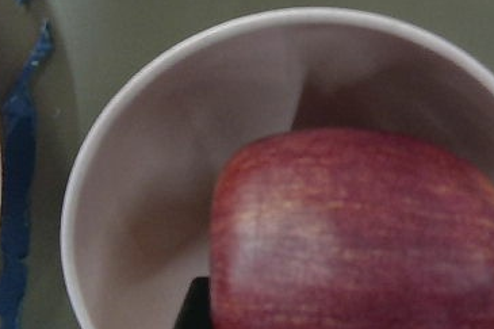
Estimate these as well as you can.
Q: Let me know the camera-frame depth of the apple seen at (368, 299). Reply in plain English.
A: Close to 12.5cm.
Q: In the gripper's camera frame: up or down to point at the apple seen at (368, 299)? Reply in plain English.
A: Shift up, then it points at the apple seen at (368, 299).
